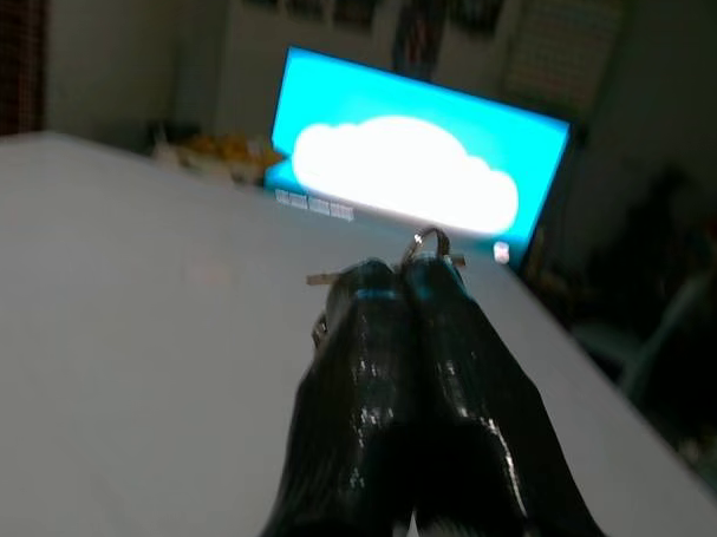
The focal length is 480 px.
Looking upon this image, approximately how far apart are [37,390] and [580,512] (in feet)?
0.907

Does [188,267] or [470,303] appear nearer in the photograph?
[470,303]

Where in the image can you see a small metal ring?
[427,242]

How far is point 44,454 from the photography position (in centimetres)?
21.6

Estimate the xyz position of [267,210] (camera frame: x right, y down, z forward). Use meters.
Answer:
(-0.160, -0.102, 0.841)

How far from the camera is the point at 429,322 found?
71mm

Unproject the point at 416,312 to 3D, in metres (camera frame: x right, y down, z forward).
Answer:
(0.009, 0.007, 0.076)

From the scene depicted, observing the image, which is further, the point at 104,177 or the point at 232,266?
the point at 104,177

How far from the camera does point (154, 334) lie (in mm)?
327

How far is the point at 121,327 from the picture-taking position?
0.324 m

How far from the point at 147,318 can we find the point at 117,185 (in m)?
0.561

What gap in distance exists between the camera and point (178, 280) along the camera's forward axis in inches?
16.29

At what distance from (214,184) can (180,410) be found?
0.683 m

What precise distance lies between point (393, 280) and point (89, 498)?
190mm

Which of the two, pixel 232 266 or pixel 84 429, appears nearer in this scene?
pixel 84 429

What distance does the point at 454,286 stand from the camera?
82 millimetres

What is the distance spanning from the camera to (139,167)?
0.893 meters

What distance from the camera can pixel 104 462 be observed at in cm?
22.0
